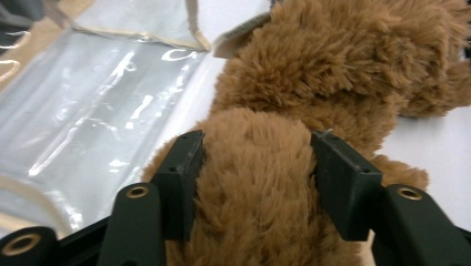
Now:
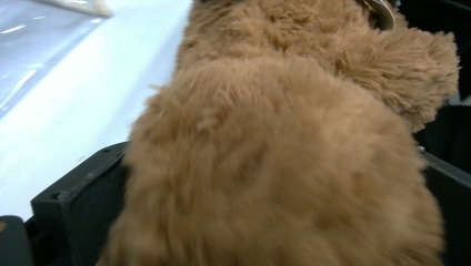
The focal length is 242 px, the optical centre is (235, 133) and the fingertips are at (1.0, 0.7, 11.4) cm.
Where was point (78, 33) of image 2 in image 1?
[187, 71]
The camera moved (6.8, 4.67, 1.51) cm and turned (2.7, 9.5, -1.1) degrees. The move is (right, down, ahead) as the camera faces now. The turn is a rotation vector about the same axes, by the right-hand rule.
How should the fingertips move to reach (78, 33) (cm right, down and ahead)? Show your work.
Same point in image 1: (187, 71)
Lens distortion: small
Without the rotation = (187, 71) rotated by (-2.7, -9.5, 1.1) degrees = (145, 79)
Parallax in x = 145 − 78 = 67 px
Pixels from centre = 145 − 235 = -90 px
Depth = (focal length × move right − pixels from centre × move ahead) / parallax = (242 × 6.8 − (-90) × 1.51) / 67 = (1645.6 − (-135.9)) / 67 = 1781.5 / 67 = 26.6 cm
Right of the camera ≈ -17.5 cm
Down from the camera ≈ -11.1 cm
Offset = (right, down, depth) − fingertips = (-17.5, -11.1, 26.6) − (1.0, 0.7, 11.4) = (-18.5, -11.8, 15.2) cm
If I closed now, would that point be between the fingertips? no
